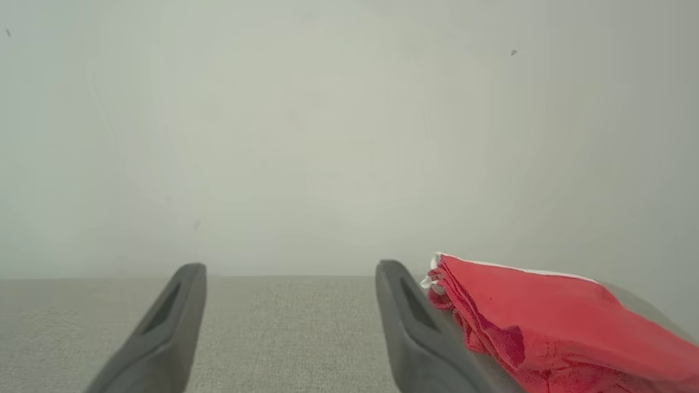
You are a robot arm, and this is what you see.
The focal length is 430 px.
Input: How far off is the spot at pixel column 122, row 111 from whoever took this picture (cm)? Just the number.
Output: 50.7
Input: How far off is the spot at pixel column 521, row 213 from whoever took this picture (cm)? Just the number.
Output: 56.9
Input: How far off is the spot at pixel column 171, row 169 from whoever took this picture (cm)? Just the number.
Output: 52.8
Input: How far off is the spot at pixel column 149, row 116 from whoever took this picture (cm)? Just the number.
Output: 51.0
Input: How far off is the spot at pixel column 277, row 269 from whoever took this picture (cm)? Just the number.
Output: 57.0
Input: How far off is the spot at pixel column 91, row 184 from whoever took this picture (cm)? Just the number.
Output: 52.6
